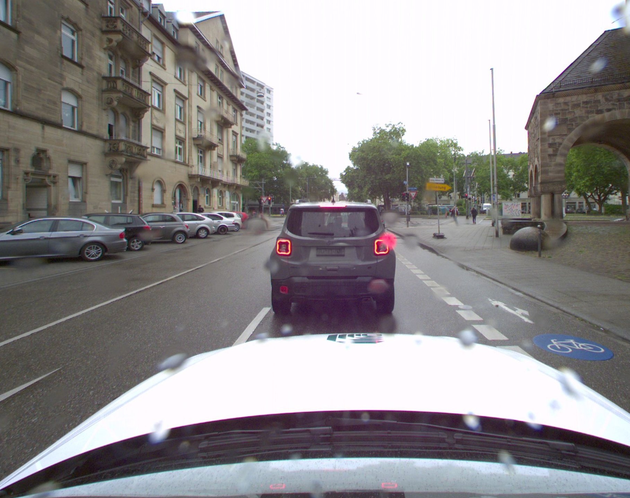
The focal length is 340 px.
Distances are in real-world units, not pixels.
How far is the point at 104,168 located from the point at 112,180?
1303 millimetres

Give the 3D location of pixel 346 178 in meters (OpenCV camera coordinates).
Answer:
(7.29, -15.68, 73.06)

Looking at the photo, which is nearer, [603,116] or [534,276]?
[534,276]

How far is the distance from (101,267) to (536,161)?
20.1 meters

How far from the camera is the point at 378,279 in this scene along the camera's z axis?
4.57 m

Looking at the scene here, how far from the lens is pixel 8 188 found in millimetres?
15510

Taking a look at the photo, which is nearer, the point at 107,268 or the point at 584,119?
the point at 107,268

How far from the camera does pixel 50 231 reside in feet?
36.9

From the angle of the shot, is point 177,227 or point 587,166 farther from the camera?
point 587,166

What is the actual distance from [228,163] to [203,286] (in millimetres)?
36552

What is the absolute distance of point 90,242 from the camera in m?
11.8

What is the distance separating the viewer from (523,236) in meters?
10.5

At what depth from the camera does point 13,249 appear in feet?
35.1

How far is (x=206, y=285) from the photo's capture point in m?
7.53

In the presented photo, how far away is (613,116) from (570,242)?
7.65 m

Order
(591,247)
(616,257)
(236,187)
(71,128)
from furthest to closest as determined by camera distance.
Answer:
(236,187), (71,128), (591,247), (616,257)

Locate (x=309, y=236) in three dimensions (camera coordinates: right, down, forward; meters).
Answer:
(-0.05, -0.18, 4.58)

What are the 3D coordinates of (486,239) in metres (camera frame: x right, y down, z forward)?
(7.61, -0.41, 14.13)

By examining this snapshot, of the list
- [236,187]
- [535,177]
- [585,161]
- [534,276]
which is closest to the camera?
[534,276]

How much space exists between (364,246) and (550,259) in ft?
24.4

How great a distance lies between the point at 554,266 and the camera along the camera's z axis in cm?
785

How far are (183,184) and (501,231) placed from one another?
25.8 metres

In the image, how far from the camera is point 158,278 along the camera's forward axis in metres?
8.59
